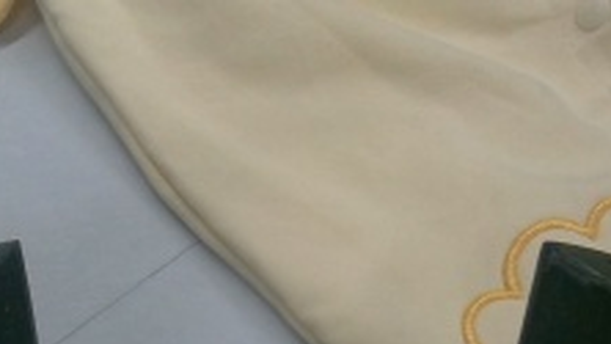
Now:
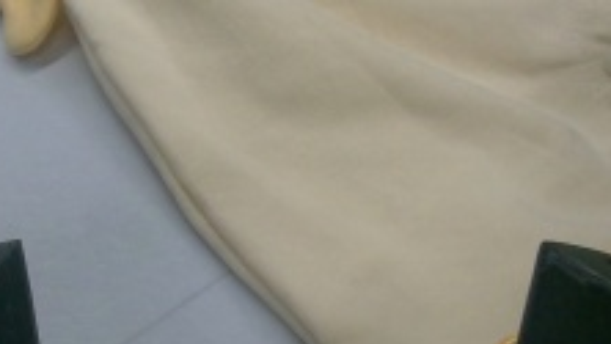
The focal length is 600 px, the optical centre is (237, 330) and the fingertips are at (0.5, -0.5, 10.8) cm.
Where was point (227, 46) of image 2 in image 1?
[190, 13]
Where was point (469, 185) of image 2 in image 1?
[438, 144]
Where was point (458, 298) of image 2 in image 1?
[428, 258]
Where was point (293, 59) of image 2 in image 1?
[256, 23]
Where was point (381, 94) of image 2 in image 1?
[348, 57]
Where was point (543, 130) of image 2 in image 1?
[514, 87]
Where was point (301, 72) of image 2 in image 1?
[265, 37]
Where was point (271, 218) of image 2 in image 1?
[237, 185]
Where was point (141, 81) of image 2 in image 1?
[104, 51]
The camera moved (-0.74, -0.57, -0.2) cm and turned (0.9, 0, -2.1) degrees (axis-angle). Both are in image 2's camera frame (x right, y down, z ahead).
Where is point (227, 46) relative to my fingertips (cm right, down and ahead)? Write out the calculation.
Match in image 1: (190, 13)
Lens distortion: small
Corrected for the turn = (190, 13) rotated by (-0.9, 0, 2.1) degrees = (202, 23)
Disparity in x = 202 - 227 = -25 px
Pixels from centre = 202 - 237 = -35 px
Depth = (focal length · move right - pixels from centre · move ahead) / disparity = (600 · (-0.74) - (-35) · (-0.2)) / (-25) = (-444 - 7) / (-25) = -451 / (-25) = 18.0 cm
Right of the camera = (x - centre x) · depth / focal length = (227 - 237) · 18.0 / 600 = -0.3 cm
Down from the camera = (y - centre y) · depth / focal length = (46 - 330) · 18.0 / 600 = -8.5 cm
Offset = (right, down, depth) - fingertips = (-0.3, -8.5, 18.0) - (0.5, -0.5, 10.8) = (-0.8, -8.0, 7.2) cm
Is that point where the fingertips would close? no
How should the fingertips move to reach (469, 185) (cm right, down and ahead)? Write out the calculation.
Match in image 1: (438, 144)
Lens distortion: small
Corrected for the turn = (438, 144) rotated by (-0.9, 0, 2.1) degrees = (444, 162)
Disparity in x = 444 - 469 = -25 px
Pixels from centre = 444 - 237 = 207 px
Depth = (focal length · move right - pixels from centre · move ahead) / disparity = (600 · (-0.74) - 207 · (-0.2)) / (-25) = (-444 - (-41.4)) / (-25) = -402.6 / (-25) = 16.1 cm
Right of the camera = (x - centre x) · depth / focal length = (469 - 237) · 16.1 / 600 = 6.2 cm
Down from the camera = (y - centre y) · depth / focal length = (185 - 330) · 16.1 / 600 = -3.9 cm
Offset = (right, down, depth) - fingertips = (6.2, -3.9, 16.1) - (0.5, -0.5, 10.8) = (5.7, -3.4, 5.3) cm
Is that point where the fingertips would close? no
